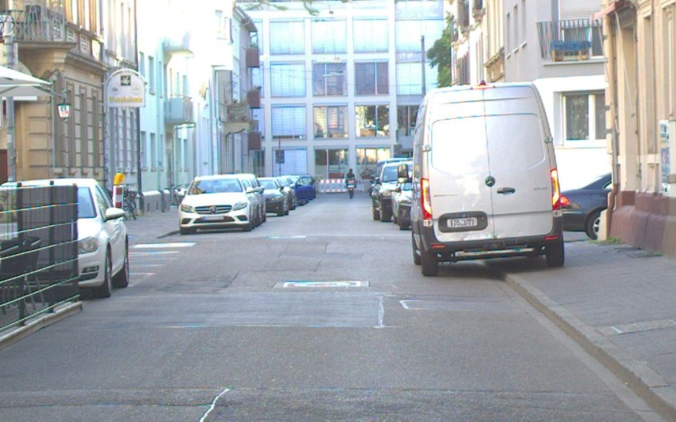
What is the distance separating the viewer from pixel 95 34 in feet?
204

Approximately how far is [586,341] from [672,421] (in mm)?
6574

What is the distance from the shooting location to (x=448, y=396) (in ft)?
54.8

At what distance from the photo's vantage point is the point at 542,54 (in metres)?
61.7

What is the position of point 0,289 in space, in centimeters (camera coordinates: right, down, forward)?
(-277, 64, 1944)

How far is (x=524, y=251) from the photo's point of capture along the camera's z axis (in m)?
32.3

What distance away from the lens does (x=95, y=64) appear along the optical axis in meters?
61.9

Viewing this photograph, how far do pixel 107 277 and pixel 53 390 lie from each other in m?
10.6

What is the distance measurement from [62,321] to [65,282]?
546 millimetres

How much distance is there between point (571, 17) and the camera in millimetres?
55668

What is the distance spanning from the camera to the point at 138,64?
73.6m

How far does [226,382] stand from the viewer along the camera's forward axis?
17.5 metres

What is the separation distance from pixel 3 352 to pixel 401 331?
464 centimetres

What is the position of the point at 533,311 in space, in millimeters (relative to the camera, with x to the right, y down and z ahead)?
(2236, 1146, 26946)

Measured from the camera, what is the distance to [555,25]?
57.7 meters

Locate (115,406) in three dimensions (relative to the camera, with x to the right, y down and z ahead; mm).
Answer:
(-1479, 1299, 15767)
